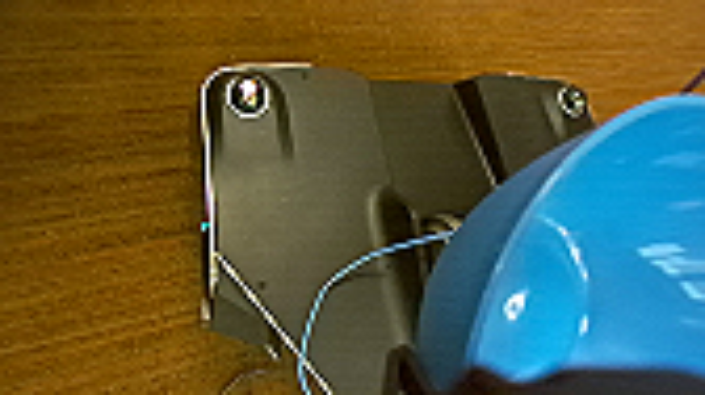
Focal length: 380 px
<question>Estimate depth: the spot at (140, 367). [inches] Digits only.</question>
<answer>23.7</answer>
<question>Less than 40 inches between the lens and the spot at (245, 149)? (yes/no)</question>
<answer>yes</answer>
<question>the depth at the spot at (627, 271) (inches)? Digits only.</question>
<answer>6.6</answer>
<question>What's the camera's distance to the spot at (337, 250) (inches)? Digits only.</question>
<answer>17.2</answer>
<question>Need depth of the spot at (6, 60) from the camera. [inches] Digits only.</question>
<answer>25.6</answer>
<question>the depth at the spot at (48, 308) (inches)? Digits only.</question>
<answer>24.9</answer>
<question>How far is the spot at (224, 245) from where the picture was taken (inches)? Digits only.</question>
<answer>16.0</answer>
